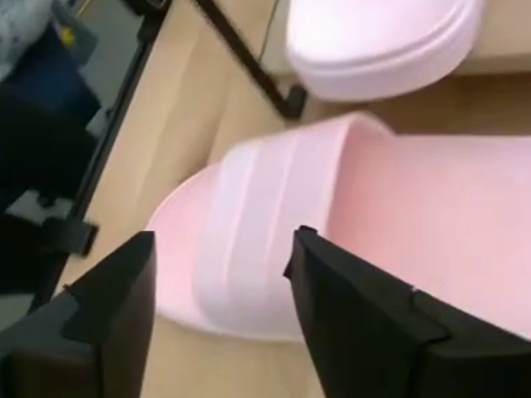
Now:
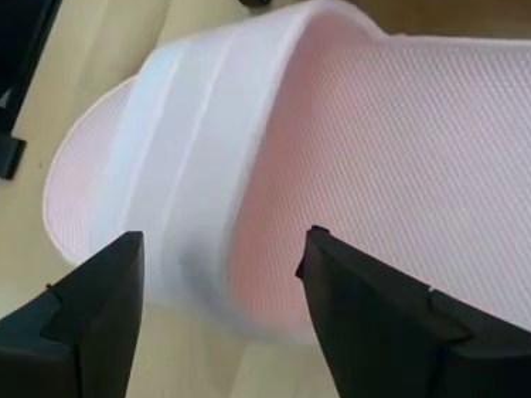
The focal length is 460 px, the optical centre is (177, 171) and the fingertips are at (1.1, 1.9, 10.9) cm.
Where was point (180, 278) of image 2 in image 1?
[283, 313]
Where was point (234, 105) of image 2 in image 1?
[308, 180]
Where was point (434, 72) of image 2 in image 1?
[431, 160]
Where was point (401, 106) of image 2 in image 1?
[411, 184]
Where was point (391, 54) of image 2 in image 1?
[400, 149]
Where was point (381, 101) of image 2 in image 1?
[397, 181]
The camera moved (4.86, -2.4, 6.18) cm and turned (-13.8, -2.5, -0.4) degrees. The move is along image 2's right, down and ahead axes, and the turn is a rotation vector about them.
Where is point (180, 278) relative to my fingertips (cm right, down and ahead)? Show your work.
In image 1: (283, 313)
Lens distortion: small
Corrected for the turn = (283, 313) rotated by (13.8, 2.5, 0.4) degrees = (299, 200)
Parallax in x = 299 - 180 = 119 px
Pixels from centre = 299 - 177 = 122 px
Depth = (focal length * move right - pixels from centre * move ahead) / parallax = (460 * 4.86 - 122 * 6.18) / 119 = (2235.6 - 753.96) / 119 = 1481.64 / 119 = 12.5 cm
Right of the camera = (x - centre x) * depth / focal length = (180 - 177) * 12.5 / 460 = 0.1 cm
Down from the camera = (y - centre y) * depth / focal length = (278 - 171) * 12.5 / 460 = 2.9 cm
Offset = (right, down, depth) - fingertips = (0.1, 2.9, 12.5) - (1.1, 1.9, 10.9) = (-1.0, 1.0, 1.6) cm
Between the fingers? maybe
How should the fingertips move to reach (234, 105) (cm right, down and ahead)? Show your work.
In image 1: (308, 180)
Lens distortion: small
Corrected for the turn = (308, 180) rotated by (13.8, 2.5, 0.4) degrees = (334, 68)
Parallax in x = 334 - 234 = 100 px
Pixels from centre = 334 - 177 = 157 px
Depth = (focal length * move right - pixels from centre * move ahead) / parallax = (460 * 4.86 - 157 * 6.18) / 100 = (2235.6 - 970.26) / 100 = 1265.34 / 100 = 12.7 cm
Right of the camera = (x - centre x) * depth / focal length = (234 - 177) * 12.7 / 460 = 1.6 cm
Down from the camera = (y - centre y) * depth / focal length = (105 - 171) * 12.7 / 460 = -1.8 cm
Offset = (right, down, depth) - fingertips = (1.6, -1.8, 12.7) - (1.1, 1.9, 10.9) = (0.5, -3.7, 1.8) cm
Between the fingers? no
